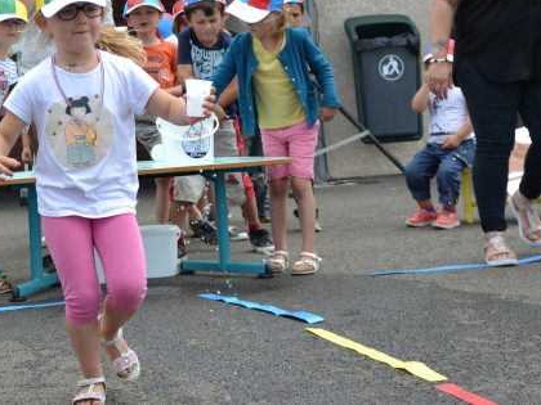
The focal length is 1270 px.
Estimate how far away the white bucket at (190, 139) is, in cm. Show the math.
Endpoints: (156, 126), (217, 126)
Actual span ≈ 32.0 cm
Span in pixels = 217 - 156 = 61 px
Depth = focal length · actual span / span in pixels = 1270 · 32.0 / 61 = 666.2 cm
